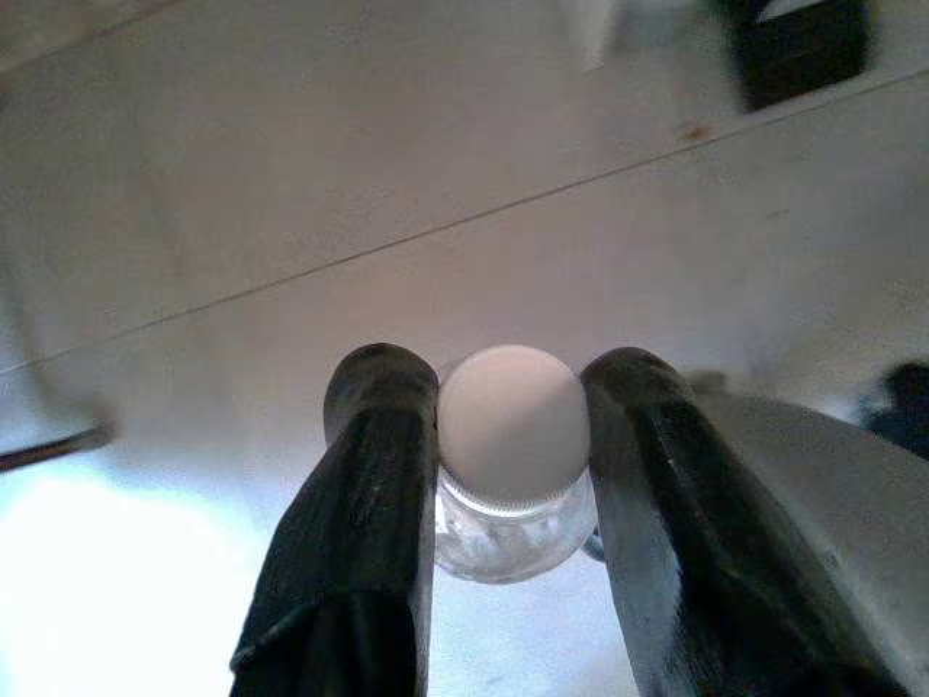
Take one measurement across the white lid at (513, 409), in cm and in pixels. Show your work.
Physical size ≈ 2.6 cm
Edges: (513, 346), (513, 503)
Apparent size = 503 - 346 = 157 px
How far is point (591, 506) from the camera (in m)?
0.11
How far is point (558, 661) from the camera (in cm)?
70.1
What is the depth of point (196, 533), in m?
0.78
